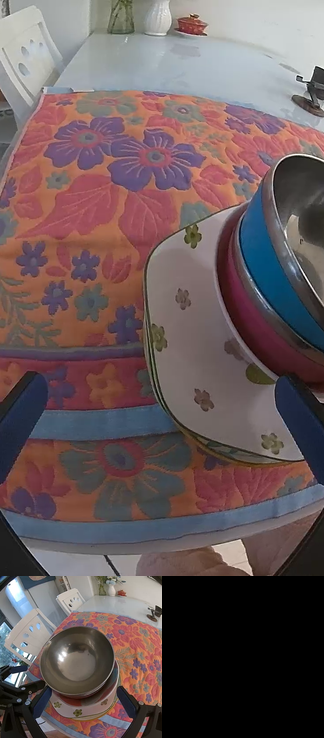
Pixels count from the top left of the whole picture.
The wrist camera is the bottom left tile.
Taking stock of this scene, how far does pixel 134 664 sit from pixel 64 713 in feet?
0.765

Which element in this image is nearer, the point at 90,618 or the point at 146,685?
the point at 146,685

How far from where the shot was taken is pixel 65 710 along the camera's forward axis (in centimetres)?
13.1

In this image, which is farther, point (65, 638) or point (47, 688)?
point (65, 638)

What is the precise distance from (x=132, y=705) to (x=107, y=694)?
4.4 cm

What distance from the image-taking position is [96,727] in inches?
5.10

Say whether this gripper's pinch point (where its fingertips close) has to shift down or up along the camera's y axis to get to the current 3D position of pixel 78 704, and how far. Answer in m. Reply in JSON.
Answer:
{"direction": "down", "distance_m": 0.026}

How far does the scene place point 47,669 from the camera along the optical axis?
11.5 cm

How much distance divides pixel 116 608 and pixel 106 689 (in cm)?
51.0

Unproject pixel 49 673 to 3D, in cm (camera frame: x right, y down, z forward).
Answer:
(-5.1, 2.6, 11.2)

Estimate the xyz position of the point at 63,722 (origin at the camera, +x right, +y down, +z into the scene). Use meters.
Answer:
(-0.053, 0.186, 0.153)

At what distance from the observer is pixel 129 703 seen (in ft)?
0.197

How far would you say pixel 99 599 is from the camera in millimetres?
561

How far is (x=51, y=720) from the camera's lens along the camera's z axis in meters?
0.160

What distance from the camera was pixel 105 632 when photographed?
28.4 centimetres

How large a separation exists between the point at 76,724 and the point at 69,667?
0.164 metres

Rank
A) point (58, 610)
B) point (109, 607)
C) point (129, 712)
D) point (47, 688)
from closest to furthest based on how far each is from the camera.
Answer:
point (129, 712)
point (47, 688)
point (109, 607)
point (58, 610)

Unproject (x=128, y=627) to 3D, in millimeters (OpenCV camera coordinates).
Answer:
(204, -133, 268)

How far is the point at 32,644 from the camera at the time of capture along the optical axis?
45.3cm

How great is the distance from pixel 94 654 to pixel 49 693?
97 mm

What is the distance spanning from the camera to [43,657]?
117mm

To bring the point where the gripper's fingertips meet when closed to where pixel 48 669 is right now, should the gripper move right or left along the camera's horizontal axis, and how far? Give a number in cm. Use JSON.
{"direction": "left", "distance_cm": 5.8}

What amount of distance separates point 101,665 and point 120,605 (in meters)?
0.552

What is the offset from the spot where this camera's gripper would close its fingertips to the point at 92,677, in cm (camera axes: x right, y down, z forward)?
(1.3, -1.5, -1.1)

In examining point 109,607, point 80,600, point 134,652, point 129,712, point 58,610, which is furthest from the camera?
point 58,610

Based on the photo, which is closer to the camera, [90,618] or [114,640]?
[114,640]

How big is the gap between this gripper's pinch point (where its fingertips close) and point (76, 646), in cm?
6.9
